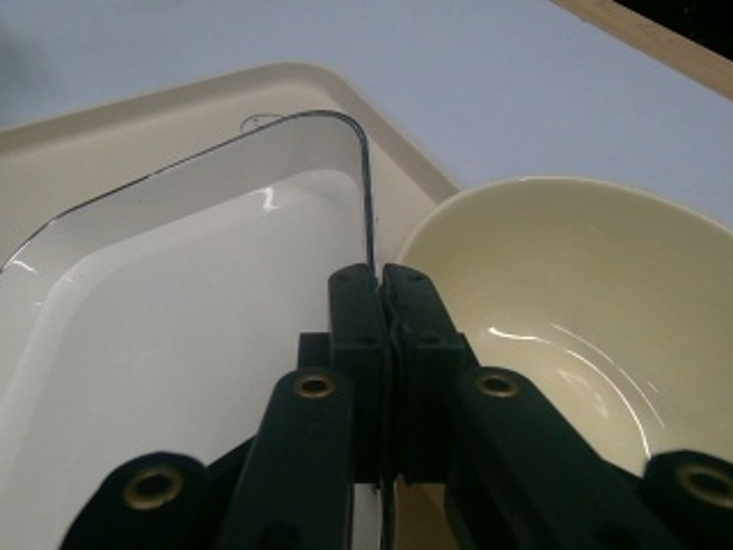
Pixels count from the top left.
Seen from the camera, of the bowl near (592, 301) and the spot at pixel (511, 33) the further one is the spot at pixel (511, 33).
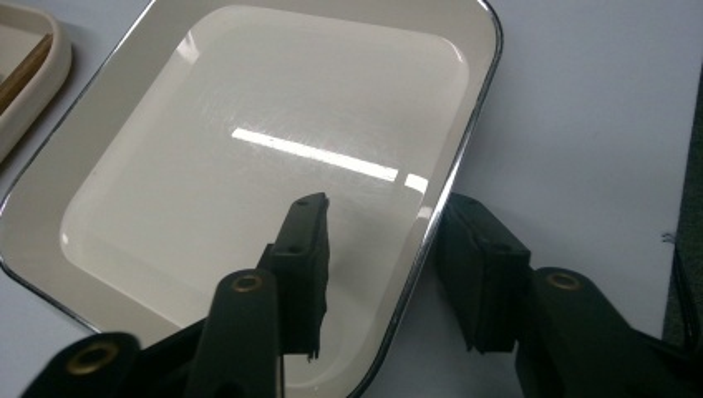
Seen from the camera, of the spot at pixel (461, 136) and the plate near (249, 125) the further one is the plate near (249, 125).
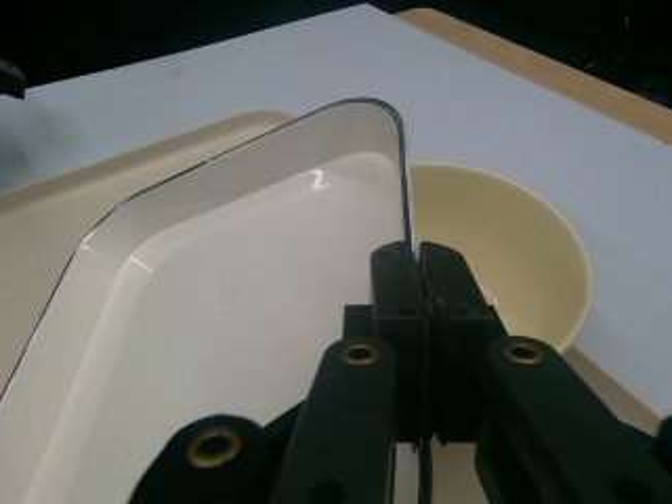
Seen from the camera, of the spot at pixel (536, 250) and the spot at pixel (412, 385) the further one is the spot at pixel (536, 250).
